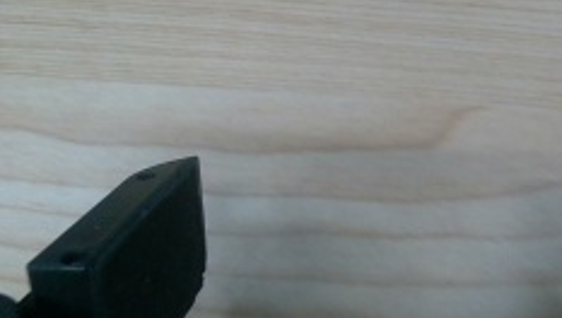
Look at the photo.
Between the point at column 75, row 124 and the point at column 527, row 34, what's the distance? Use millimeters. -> 125 mm
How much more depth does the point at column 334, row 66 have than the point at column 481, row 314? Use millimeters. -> 36 mm
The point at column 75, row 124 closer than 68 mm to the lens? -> no
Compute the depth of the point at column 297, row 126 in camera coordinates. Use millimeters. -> 135 mm
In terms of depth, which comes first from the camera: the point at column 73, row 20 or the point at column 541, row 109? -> the point at column 541, row 109
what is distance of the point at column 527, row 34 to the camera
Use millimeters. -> 142 mm
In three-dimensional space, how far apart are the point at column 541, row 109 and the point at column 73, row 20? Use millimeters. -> 134 mm
